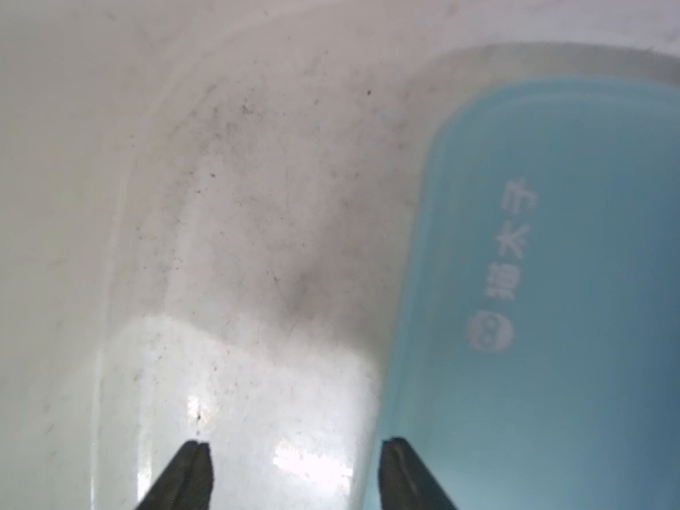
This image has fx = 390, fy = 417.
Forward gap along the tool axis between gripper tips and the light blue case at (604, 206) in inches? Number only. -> 1.0
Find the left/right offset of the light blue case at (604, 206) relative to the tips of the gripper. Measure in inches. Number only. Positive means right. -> 3.0
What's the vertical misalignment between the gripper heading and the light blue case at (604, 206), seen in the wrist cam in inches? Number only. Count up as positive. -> 2.0
